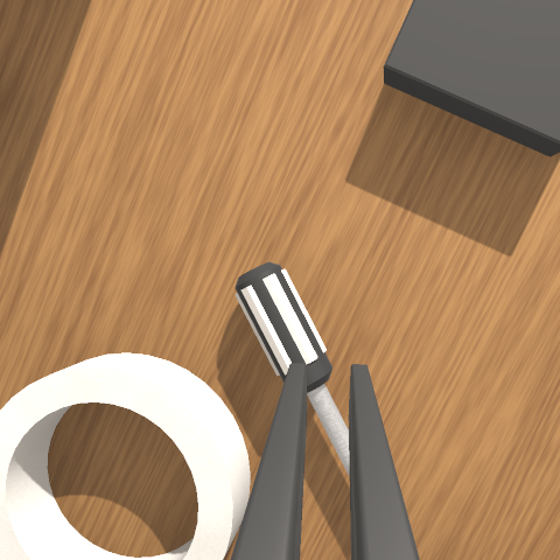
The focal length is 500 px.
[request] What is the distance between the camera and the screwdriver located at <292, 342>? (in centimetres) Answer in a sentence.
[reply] The screwdriver located at <292, 342> sits 18.0 cm from the camera.
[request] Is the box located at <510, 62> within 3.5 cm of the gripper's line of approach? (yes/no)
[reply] no
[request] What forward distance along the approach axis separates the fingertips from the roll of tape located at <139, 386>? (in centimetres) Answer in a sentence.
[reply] Along the gripper's pointing direction, the roll of tape located at <139, 386> lies ahead of the fingertips by 5.5 cm.
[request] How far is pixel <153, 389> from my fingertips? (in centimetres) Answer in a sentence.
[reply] Pixel <153, 389> sits 10.5 cm from the gripper's fingertips.
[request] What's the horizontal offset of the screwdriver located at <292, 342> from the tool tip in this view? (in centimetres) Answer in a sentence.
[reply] The lateral offset of the screwdriver located at <292, 342> from the gripper fingertips is 1.4 cm to the left.
